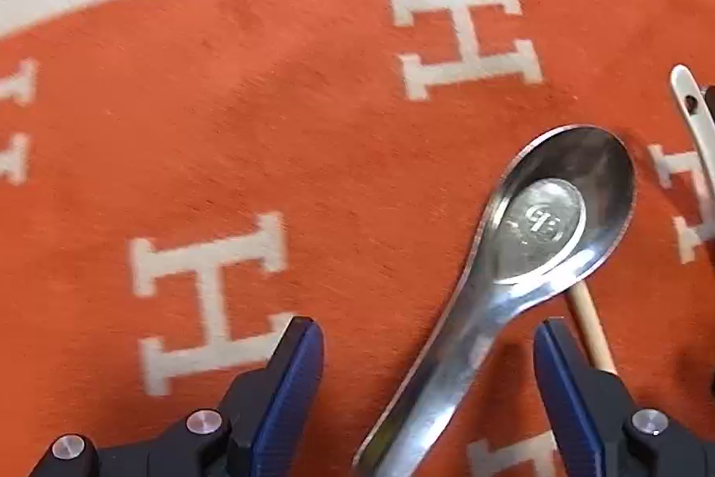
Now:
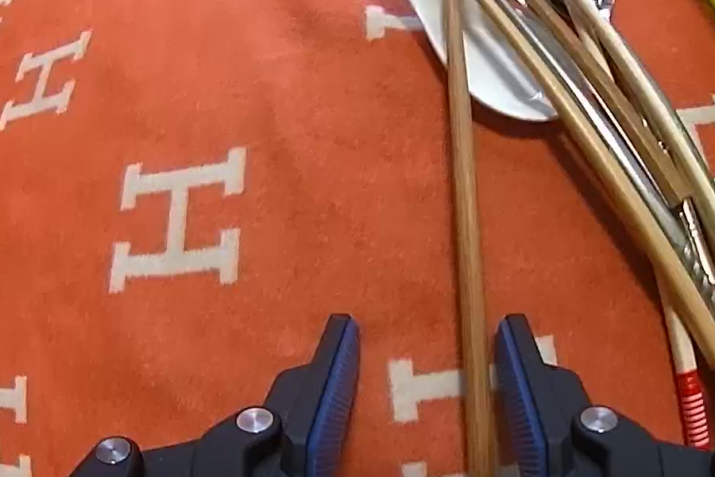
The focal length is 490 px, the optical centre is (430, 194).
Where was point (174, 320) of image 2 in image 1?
out of view
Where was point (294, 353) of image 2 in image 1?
out of view
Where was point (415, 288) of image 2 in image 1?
hidden
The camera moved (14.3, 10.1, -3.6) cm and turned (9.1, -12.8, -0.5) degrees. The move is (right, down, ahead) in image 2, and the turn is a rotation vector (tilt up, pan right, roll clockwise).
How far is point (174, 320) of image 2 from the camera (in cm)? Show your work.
In image 1: out of view, so can't triangulate
Estimated depth ≈ 12.7 cm
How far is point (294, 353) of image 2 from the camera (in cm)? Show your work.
In image 1: out of view, so can't triangulate
Estimated depth ≈ 12.5 cm
